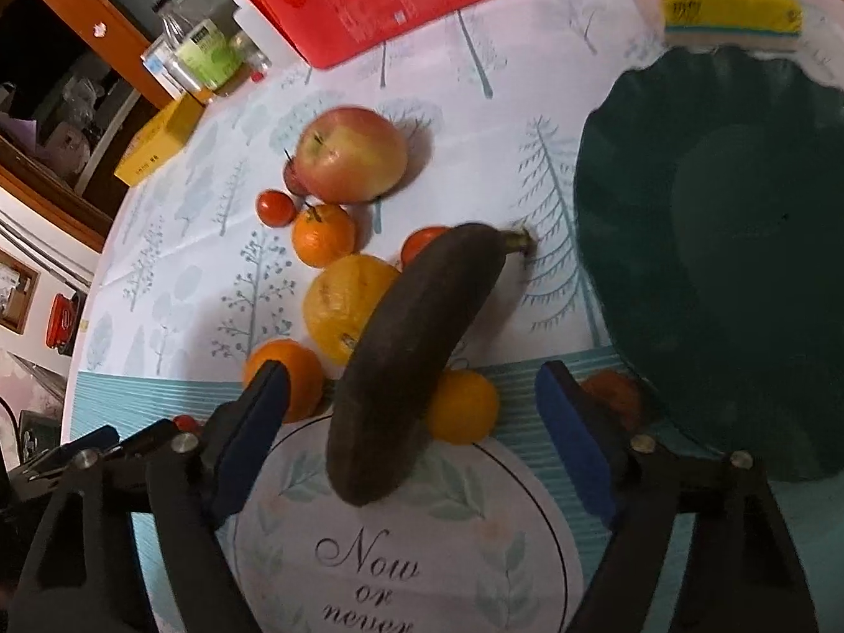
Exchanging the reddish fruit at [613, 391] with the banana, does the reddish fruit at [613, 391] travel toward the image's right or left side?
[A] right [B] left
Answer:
[B] left
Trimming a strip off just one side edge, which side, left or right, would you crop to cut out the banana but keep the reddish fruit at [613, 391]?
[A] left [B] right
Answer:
[A] left
